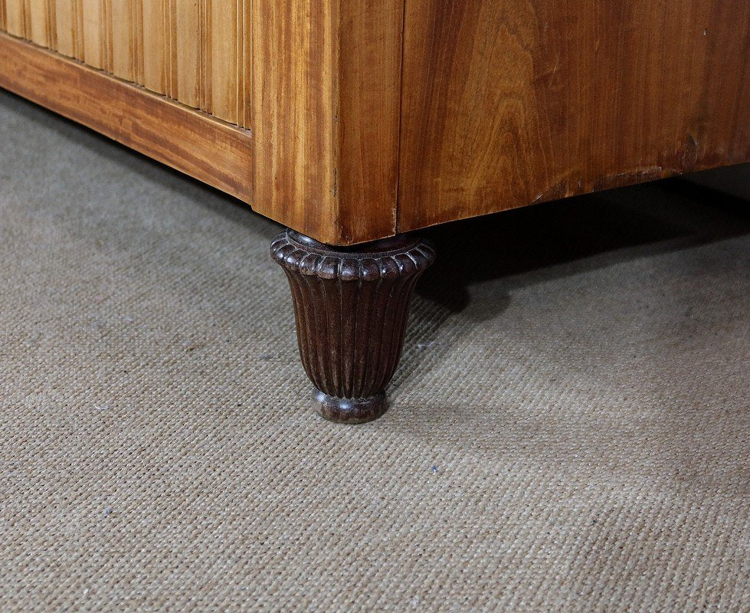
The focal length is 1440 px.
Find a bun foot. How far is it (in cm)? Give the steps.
Position in the image: (351, 316)
Endpoints: (349, 423), (352, 247)
Apparent size = sqrt((352 - 349)^2 + (423 - 247)^2) = 176 px
True size: about 11.5 cm
Depth = focal length * true size / apparent size = 1440 * 11.5 / 176 = 94.1 cm
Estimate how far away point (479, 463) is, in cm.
95.2
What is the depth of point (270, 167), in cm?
90.4
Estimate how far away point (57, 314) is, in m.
1.136
